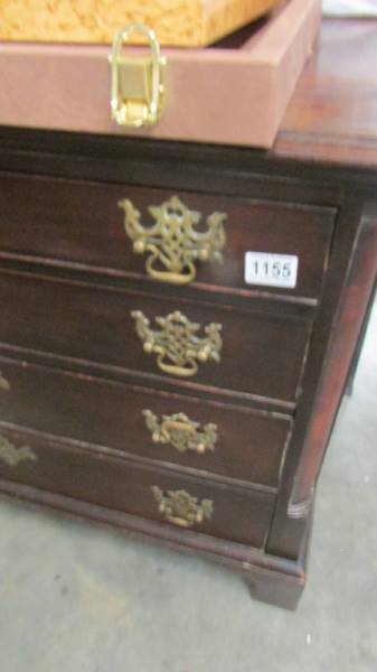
1. What depth would a depth sensor at the camera report for the spot at <71, 87>? A rough figure will do. Say it as you would aloud.
Fifty-one centimetres.
2. For the brass box clasp and the white auction label, whose distance to the camera is larger?
The white auction label.
3. Determine the distance from the brass drawer handle at <173, 240> to the spot at <262, 297>. A rough figure will do. Say it as you would aloud.
Nine centimetres.
4. Using depth, how far is the white auction label at <271, 269> from the spot at <71, 87>? A rough figure will do. Say it as you would aloud.
Twenty centimetres.
5. how far is the spot at <295, 356> from the brass box clasp at <137, 81> in real life
A rough figure will do. Say it as you would aloud.
Twenty-seven centimetres.
6. Could you estimate how far the spot at <3, 63> is from the camera? A rough figure will do. Say it as you would aloud.
Fifty-two centimetres.
7. Need depth of the brass drawer handle at <173, 240> from the camera. A rough figure will do. Say it as you would aloud.
Fifty-eight centimetres.
